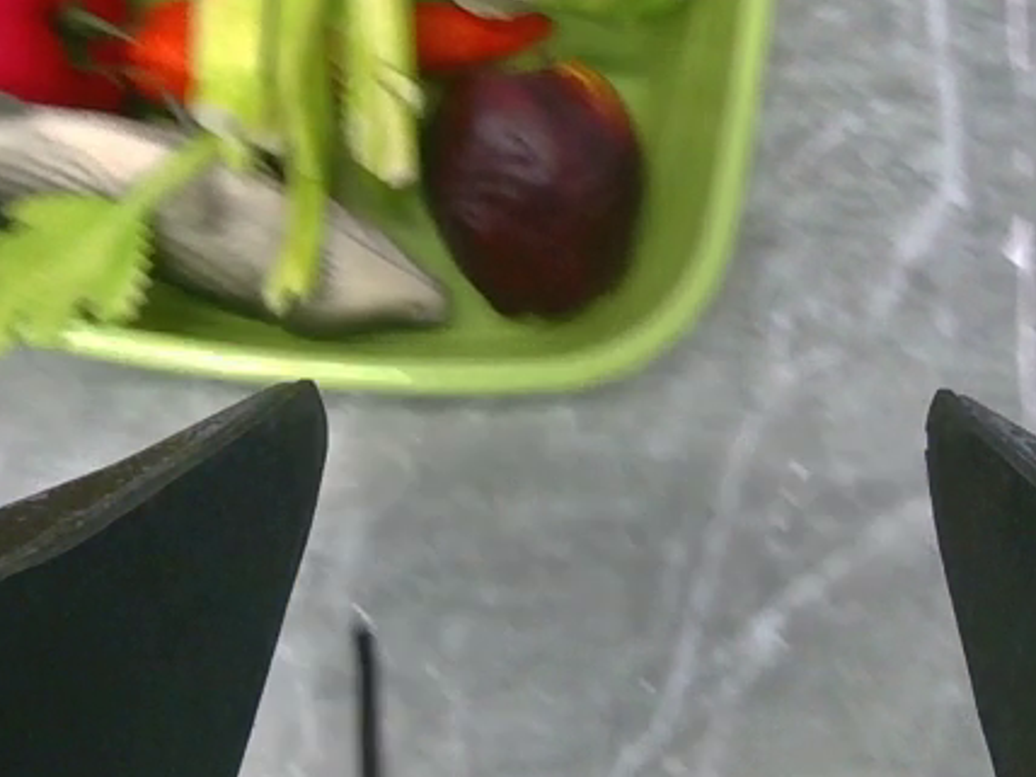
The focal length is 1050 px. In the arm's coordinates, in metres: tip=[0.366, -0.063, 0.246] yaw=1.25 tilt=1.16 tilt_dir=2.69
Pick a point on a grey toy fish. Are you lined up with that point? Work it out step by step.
Grey toy fish: at (6, 153)
Where the gripper would land if lowered straight down: (453, 496)
Offset right in the image ≈ -0.129 m
Offset up in the image ≈ 0.079 m
Image right, in the arm's axes = (cos(yaw), sin(yaw)) = (cos(1.25), sin(1.25)) = (0.315, 0.949)
Image up, in the arm's axes = (-sin(yaw), cos(yaw)) = (-0.949, 0.315)
Move = offset right × image right + offset up × image up = -0.129 × (0.315, 0.949) + 0.079 × (-0.949, 0.315) = (-0.116, -0.098) m
Target = tip + move = (0.366, -0.063) + (-0.116, -0.098) = (0.250, -0.161) m
Length of the move = √((-0.116)² + (-0.098)²) = 0.152 m
Lined up (within 0.02 m)? 0.152 ≥ 0.02, so no
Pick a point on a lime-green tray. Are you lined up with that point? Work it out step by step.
Lime-green tray: at (717, 163)
Where the gripper would land if lowered straight down: (453, 496)
Offset right in the image ≈ 0.066 m
Offset up in the image ≈ 0.098 m
Image right, in the arm's axes = (cos(yaw), sin(yaw)) = (cos(1.25), sin(1.25)) = (0.315, 0.949)
Image up, in the arm's axes = (-sin(yaw), cos(yaw)) = (-0.949, 0.315)
Move = offset right × image right + offset up × image up = 0.066 × (0.315, 0.949) + 0.098 × (-0.949, 0.315) = (-0.072, 0.094) m
Target = tip + move = (0.366, -0.063) + (-0.072, 0.094) = (0.294, 0.031) m
Length of the move = √((-0.072)² + 0.094²) = 0.118 m
Lined up (within 0.02 m)? 0.118 ≥ 0.02, so no
